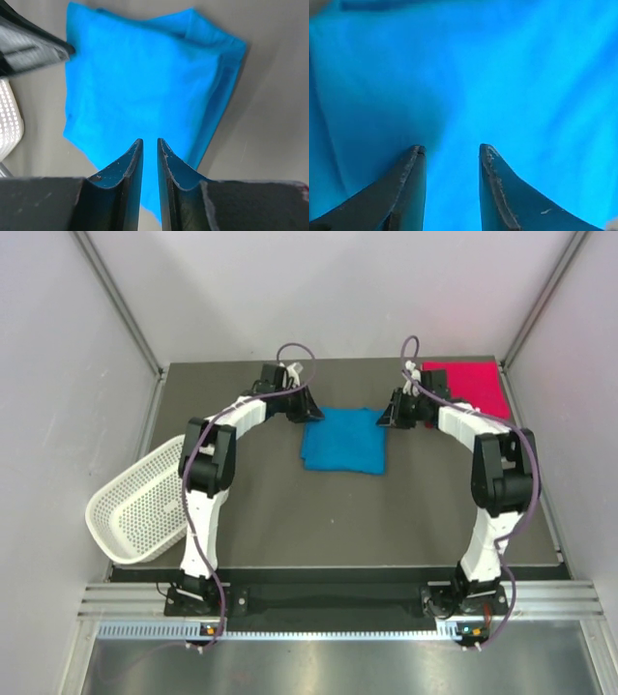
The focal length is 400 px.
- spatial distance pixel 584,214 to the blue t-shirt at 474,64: 14.9 centimetres
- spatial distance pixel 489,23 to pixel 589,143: 12.0 centimetres
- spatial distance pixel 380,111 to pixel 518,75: 7.8 centimetres
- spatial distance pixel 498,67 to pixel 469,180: 5.4 centimetres
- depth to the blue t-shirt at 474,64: 17.0 centimetres
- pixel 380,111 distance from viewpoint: 14.3 centimetres
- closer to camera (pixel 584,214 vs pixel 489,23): pixel 489,23
